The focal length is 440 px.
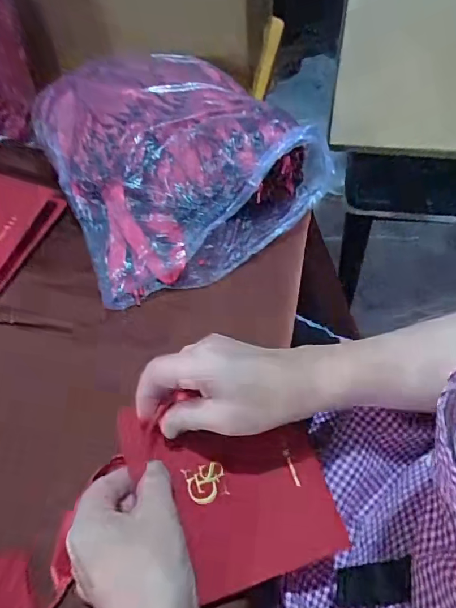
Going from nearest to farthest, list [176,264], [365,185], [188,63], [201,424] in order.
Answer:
[201,424] < [176,264] < [188,63] < [365,185]

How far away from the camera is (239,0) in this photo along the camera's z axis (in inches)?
28.48

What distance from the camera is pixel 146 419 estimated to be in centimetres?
31.2

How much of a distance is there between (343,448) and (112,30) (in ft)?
2.70

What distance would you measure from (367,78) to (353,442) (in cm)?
46.5

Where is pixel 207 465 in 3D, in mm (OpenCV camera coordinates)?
(-15, 121, 328)

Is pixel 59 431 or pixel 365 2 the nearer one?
pixel 365 2

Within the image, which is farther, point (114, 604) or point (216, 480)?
point (216, 480)

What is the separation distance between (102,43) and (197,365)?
0.80 meters

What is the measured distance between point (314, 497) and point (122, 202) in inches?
13.07

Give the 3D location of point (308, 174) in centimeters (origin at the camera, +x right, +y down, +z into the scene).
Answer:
(9.1, -14.7, 49.4)

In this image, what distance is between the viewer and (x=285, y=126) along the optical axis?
45.1cm

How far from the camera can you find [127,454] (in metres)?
0.33

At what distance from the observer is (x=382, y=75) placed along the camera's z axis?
572 millimetres

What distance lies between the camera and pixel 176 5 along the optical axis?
0.77 m

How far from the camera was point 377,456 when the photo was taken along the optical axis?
36.3 centimetres

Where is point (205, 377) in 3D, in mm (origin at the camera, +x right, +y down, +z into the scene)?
(-15, 49, 291)

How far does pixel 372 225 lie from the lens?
655mm

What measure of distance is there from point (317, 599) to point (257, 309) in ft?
1.03

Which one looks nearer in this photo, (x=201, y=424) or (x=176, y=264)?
(x=201, y=424)

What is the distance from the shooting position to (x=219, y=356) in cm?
29.1

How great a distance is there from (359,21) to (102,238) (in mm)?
359

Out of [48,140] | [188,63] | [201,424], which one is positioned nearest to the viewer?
[201,424]
